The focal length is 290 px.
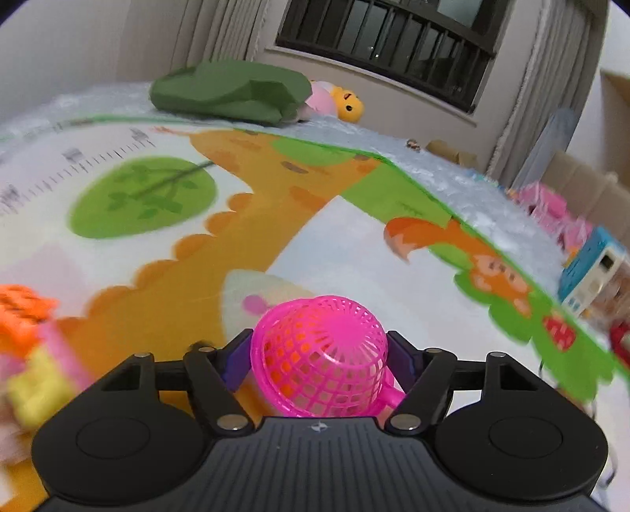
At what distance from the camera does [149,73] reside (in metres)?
1.166

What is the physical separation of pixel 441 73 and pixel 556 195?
1262 mm

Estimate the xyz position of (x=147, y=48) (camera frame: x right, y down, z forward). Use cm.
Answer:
(-89.0, -113.7, 101.2)

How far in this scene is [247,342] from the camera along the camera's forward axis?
116 mm

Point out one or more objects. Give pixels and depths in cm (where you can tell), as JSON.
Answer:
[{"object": "pink mesh strainer", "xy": [323, 346]}, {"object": "blue-and-white toy house", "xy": [594, 275]}, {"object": "yellow plush", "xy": [346, 104], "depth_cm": 133.5}]

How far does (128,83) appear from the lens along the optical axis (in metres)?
0.813

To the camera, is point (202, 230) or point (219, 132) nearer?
point (202, 230)

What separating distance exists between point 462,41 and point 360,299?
209.8 cm

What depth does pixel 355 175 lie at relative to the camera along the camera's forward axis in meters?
0.441

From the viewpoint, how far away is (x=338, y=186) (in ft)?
1.260

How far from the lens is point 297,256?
9.57 inches

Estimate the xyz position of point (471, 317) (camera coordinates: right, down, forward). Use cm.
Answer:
(14.7, 4.9, 25.1)

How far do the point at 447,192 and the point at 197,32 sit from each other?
1753 mm

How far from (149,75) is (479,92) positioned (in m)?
2.057

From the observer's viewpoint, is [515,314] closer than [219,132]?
Yes

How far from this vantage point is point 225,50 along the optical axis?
4.363ft

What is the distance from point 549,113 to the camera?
1.327 meters

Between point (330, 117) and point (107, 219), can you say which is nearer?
point (107, 219)
